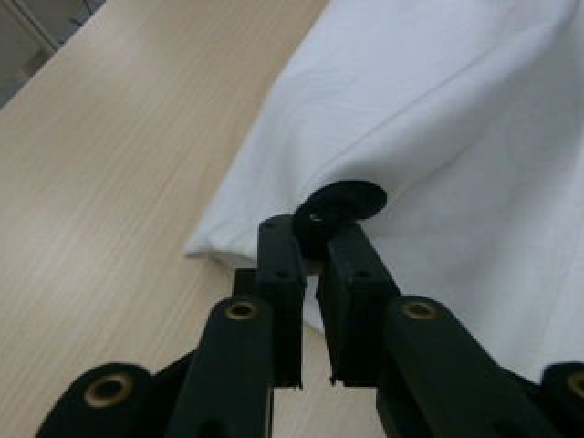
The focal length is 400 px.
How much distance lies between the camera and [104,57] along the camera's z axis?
0.42 meters

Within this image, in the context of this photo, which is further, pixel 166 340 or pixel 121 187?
pixel 121 187

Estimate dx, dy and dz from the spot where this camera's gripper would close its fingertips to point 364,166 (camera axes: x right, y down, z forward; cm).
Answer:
(1.6, -2.1, 0.1)

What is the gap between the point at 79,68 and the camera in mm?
425

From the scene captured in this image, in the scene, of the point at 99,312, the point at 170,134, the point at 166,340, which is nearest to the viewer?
the point at 166,340

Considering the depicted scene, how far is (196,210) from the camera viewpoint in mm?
254

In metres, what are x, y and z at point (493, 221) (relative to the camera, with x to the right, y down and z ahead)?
(0.090, 0.001, 0.181)

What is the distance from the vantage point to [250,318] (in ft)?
0.23

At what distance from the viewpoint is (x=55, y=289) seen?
0.26 m

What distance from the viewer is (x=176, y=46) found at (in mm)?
379

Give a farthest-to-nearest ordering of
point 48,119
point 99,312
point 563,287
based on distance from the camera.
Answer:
1. point 48,119
2. point 99,312
3. point 563,287

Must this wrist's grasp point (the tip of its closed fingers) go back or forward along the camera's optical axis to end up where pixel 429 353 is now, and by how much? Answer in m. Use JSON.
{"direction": "back", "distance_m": 0.053}

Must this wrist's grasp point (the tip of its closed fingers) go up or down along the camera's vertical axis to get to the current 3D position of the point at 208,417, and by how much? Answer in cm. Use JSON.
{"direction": "down", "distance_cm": 1.8}

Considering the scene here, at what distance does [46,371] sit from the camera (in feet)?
0.73

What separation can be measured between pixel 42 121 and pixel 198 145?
0.705 ft

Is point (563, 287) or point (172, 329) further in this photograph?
point (172, 329)

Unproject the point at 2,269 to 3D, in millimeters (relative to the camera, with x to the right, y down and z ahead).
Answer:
(-217, 38, 284)

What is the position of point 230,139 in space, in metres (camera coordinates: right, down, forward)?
(-0.043, -0.056, 0.278)

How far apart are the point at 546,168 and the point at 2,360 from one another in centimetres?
32.4

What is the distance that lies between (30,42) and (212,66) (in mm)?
1492

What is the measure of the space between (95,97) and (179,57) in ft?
0.31

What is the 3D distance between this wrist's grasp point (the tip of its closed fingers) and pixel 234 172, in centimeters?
14.0

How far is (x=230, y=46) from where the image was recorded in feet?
1.14

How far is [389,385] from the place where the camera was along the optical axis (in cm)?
7.2

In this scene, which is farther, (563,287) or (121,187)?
(121,187)

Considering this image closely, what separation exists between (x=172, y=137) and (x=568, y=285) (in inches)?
10.35

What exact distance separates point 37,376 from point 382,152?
23.4 cm
